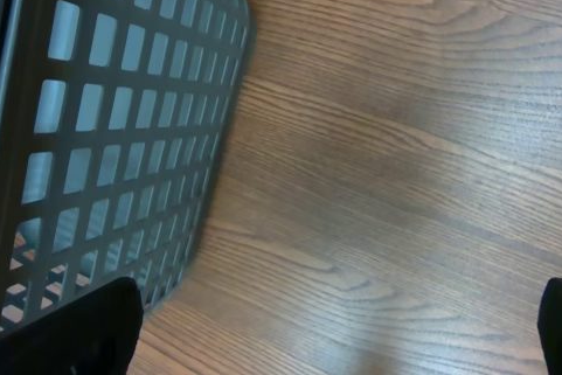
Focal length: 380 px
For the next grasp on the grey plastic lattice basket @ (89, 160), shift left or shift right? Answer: Left.
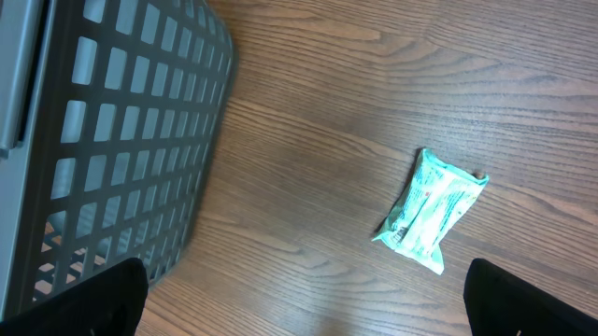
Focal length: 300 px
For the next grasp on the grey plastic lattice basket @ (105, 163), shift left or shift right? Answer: Left.
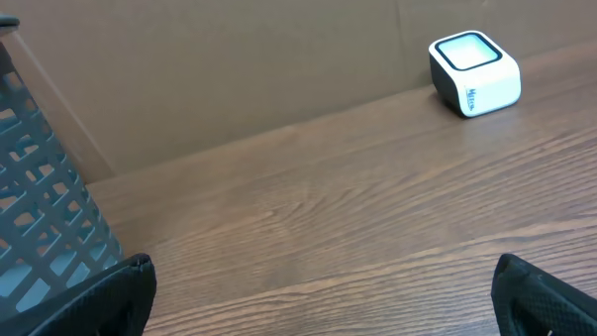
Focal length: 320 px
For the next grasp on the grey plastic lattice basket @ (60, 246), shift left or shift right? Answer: Left.
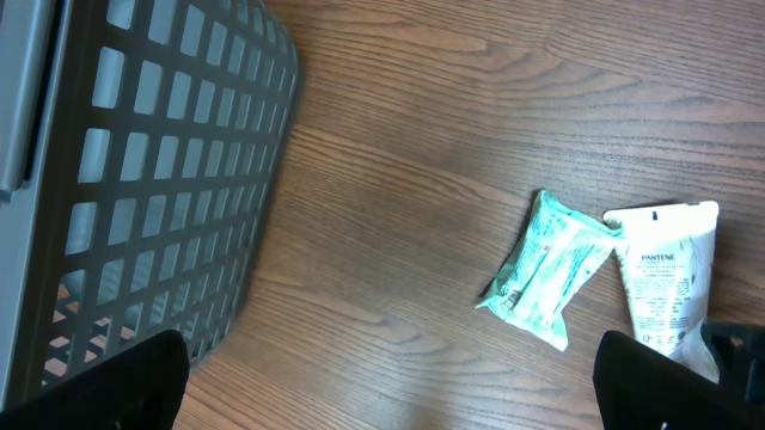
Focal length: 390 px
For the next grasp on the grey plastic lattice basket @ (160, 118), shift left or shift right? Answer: Left.
